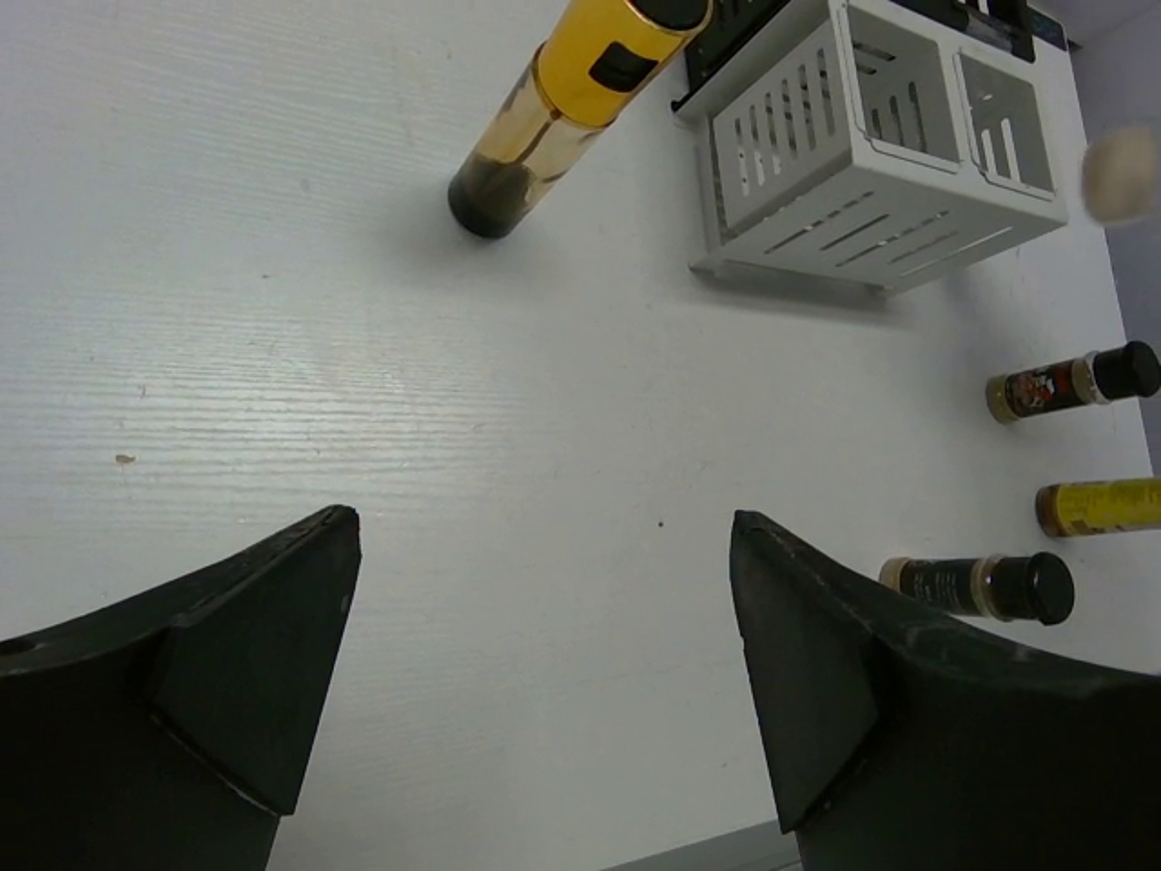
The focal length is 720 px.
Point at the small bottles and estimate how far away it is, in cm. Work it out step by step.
Position in the image: (1071, 381)
Edge pixels: (1069, 360), (1078, 406)
Apparent size = sqrt((1078 - 1069)**2 + (406 - 360)**2) = 47 px
Real size ~ 3.5 cm
Depth = focal length * real size / apparent size = 720 * 3.5 / 47 = 53.6 cm
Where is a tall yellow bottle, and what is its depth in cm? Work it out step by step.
Position in the image: (572, 100)
Edge pixels: (532, 59), (605, 129)
Apparent size = sqrt((605 - 532)**2 + (129 - 59)**2) = 101 px
Real size ~ 4.0 cm
Depth = focal length * real size / apparent size = 720 * 4.0 / 101 = 28.5 cm
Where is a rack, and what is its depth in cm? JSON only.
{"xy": [871, 153], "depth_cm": 34.4}
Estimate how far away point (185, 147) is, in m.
0.32
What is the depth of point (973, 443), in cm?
55.5
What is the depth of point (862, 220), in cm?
39.6
